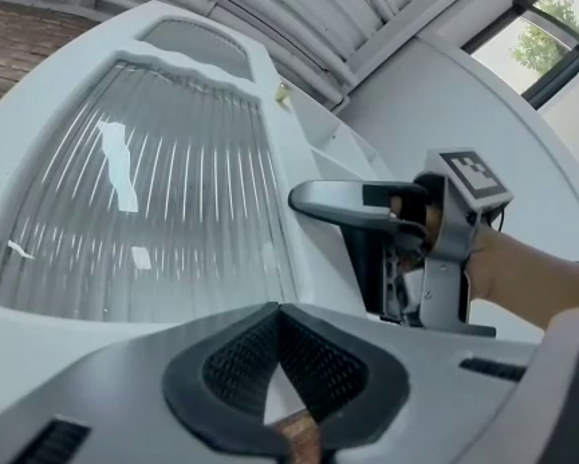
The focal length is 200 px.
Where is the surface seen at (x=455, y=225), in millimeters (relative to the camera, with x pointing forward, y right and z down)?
(127, 122, -2)

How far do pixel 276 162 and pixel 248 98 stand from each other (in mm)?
106

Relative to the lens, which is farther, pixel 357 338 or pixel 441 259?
pixel 441 259

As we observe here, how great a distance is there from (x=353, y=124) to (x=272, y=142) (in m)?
1.518

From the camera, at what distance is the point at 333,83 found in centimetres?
120.5

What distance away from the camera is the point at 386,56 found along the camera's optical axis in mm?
1141

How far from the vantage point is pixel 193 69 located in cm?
16.8

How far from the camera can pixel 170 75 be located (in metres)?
0.159

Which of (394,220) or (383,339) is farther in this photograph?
(394,220)

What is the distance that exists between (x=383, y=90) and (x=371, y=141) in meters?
0.434

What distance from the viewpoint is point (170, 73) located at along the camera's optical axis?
157mm

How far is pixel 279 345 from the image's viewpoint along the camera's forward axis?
105 mm

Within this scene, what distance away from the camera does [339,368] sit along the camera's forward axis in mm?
71

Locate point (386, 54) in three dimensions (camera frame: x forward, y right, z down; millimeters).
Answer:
(1117, 766, -1323)

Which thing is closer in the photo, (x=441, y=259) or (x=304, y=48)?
(x=441, y=259)

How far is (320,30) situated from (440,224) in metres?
1.720

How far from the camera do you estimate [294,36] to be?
0.796 meters

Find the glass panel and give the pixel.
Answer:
(140,201)
